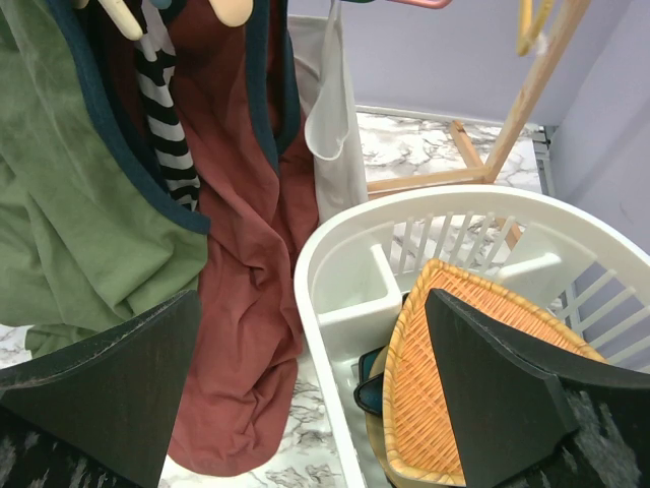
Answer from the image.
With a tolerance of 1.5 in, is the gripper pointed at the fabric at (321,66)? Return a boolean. True
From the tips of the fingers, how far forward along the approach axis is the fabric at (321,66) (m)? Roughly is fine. Approximately 0.23 m
